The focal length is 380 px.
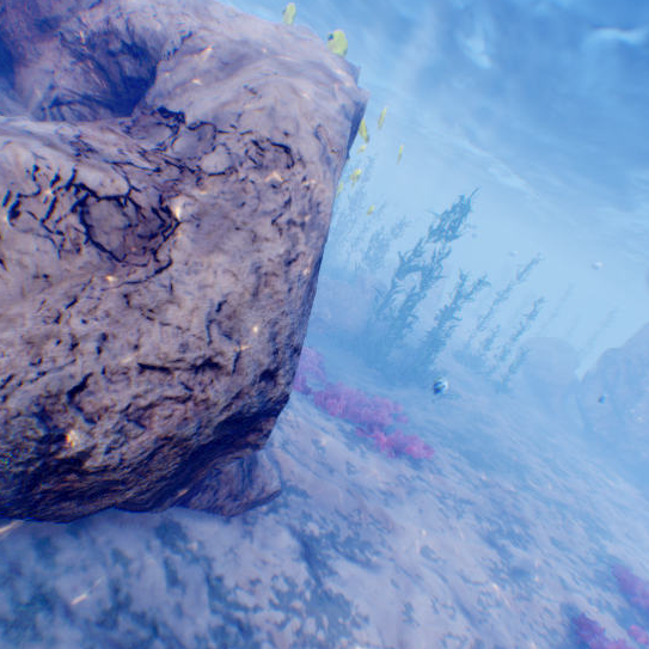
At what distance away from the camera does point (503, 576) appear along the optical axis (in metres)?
8.23

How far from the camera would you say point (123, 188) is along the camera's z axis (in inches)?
135

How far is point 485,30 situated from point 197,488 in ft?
58.9

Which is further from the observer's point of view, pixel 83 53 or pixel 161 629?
pixel 83 53

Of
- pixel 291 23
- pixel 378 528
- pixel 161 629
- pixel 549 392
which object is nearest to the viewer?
pixel 161 629

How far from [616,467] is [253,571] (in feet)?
74.7

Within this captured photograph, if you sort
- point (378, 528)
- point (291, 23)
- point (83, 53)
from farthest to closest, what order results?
point (291, 23)
point (378, 528)
point (83, 53)

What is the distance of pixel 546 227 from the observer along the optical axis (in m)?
42.6

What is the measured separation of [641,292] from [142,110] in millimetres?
60645

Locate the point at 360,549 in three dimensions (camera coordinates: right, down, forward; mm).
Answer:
(624, 3973, 6852)

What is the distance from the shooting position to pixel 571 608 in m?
8.48

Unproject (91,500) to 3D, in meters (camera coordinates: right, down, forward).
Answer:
(-2.04, 1.53, 3.34)

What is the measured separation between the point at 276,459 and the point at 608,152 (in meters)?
21.0

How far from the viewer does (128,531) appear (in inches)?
159

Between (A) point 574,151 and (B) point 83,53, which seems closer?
(B) point 83,53

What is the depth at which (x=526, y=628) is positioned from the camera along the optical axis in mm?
7301

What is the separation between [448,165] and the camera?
3979 cm

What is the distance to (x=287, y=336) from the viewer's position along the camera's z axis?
3905 millimetres

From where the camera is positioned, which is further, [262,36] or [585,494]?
[585,494]

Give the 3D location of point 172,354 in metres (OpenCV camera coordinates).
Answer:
(-1.31, 0.26, 3.28)

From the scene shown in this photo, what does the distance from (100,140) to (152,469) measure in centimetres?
333

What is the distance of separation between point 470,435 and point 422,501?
6806 mm

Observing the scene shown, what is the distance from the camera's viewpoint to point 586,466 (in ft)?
59.3
